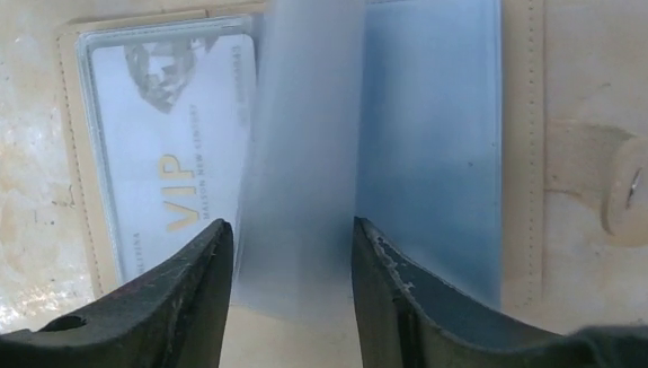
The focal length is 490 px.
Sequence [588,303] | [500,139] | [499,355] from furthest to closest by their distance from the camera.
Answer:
1. [588,303]
2. [500,139]
3. [499,355]

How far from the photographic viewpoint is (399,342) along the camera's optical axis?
0.076 meters

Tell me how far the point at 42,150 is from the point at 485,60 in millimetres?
161

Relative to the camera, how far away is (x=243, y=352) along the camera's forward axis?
18.7 cm

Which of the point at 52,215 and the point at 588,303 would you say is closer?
the point at 588,303

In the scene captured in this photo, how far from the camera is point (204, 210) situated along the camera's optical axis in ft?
0.533

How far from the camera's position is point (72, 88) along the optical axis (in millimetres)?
172

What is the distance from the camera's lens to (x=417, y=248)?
0.149 m

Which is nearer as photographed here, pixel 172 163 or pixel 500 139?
pixel 500 139

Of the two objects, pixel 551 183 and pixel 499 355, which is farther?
pixel 551 183

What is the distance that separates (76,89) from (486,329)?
16.1 centimetres

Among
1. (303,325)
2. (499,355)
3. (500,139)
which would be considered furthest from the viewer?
(303,325)

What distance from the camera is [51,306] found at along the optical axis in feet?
0.650

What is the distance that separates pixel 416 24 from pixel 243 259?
8.3 cm

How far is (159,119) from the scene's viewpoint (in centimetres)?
15.6

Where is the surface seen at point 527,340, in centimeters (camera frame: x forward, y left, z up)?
(6.5, -2.6, -2.0)

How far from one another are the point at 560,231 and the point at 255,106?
0.102 meters

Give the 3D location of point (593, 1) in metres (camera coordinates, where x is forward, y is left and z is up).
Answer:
(0.137, -0.076, 0.051)

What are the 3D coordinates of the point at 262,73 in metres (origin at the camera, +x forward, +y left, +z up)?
(0.137, 0.018, 0.031)

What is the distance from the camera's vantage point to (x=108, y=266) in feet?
0.616

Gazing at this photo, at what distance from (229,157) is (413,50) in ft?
0.216

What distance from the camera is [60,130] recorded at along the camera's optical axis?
0.582ft
